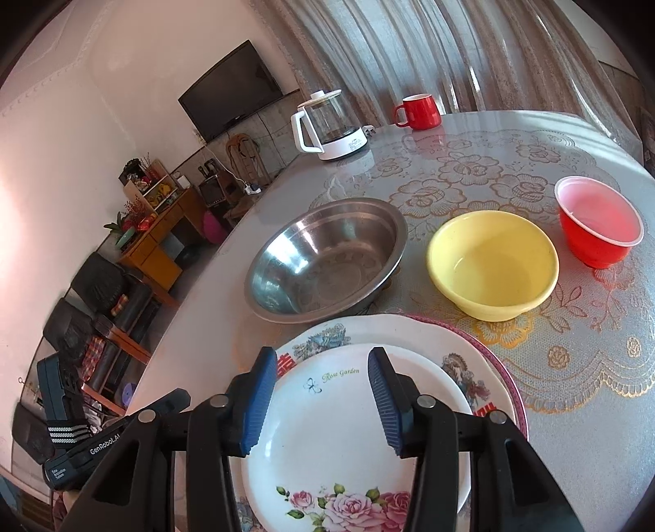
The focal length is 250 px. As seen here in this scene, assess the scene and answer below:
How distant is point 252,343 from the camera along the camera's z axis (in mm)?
278

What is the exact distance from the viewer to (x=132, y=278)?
2.091 meters

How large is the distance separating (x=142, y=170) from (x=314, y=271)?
3.249m

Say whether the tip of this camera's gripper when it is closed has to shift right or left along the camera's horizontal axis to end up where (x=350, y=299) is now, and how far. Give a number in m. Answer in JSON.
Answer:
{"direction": "right", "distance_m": 0.020}

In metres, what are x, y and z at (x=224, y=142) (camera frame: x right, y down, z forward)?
(-0.931, -1.384, 2.008)

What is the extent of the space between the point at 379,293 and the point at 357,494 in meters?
0.182

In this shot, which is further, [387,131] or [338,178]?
[387,131]

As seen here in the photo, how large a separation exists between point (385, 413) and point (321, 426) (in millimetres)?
104

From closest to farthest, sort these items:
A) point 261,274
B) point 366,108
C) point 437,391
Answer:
point 437,391, point 261,274, point 366,108

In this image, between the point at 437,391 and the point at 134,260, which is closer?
the point at 437,391

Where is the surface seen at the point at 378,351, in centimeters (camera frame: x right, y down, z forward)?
(2.6, 3.0, 11.0)

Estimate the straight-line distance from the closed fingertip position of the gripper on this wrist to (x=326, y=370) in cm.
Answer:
5.8

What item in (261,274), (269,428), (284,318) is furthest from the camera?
(261,274)

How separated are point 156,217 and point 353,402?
299.6 centimetres

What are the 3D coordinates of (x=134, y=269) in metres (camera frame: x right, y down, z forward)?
(-1.951, -0.178, 2.092)

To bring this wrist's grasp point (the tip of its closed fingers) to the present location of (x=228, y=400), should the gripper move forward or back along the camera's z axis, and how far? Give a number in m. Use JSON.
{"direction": "back", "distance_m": 0.053}

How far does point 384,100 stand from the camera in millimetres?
1344

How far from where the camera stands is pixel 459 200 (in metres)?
0.285

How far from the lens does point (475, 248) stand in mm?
209

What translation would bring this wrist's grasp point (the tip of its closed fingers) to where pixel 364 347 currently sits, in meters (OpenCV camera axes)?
(0.028, 0.006, 0.039)

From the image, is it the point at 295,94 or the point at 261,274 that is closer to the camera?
the point at 261,274

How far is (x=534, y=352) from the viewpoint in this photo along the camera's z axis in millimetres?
137

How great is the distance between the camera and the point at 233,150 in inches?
79.26

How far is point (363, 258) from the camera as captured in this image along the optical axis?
28.4 cm

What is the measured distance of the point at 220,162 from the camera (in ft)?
7.213

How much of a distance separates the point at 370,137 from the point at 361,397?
26.38 inches

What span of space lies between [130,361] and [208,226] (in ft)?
5.800
